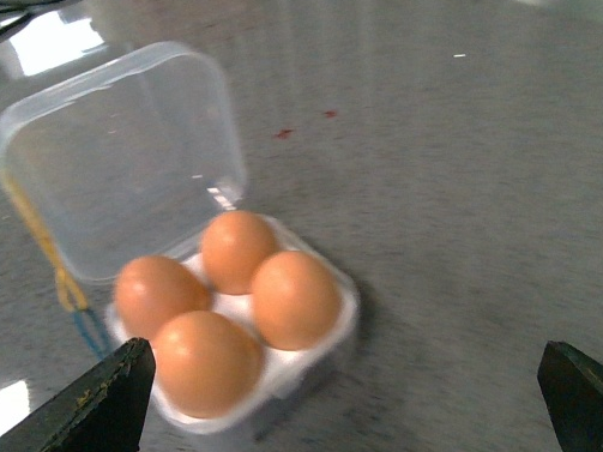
the depth at the egg at 209,360 in inches? Round it. Return JSON. -> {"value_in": 7}
Does the egg at 209,360 measure less than 4.2 in from side to side? Return JSON. -> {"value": true}
